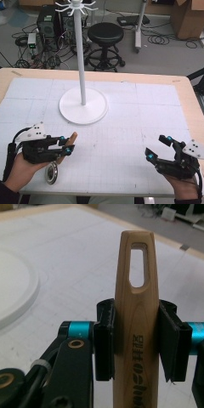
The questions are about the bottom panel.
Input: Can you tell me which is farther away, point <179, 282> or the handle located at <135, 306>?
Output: point <179, 282>
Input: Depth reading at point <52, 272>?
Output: roughly 31.9 cm
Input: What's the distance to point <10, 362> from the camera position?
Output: roughly 19.4 cm
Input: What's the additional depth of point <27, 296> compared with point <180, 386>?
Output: roughly 5.2 cm
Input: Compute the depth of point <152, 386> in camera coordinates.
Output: roughly 8.1 cm
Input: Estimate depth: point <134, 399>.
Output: roughly 8.0 cm
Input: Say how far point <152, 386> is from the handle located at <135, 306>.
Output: roughly 3.7 cm
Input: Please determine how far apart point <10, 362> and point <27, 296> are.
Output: roughly 9.1 cm
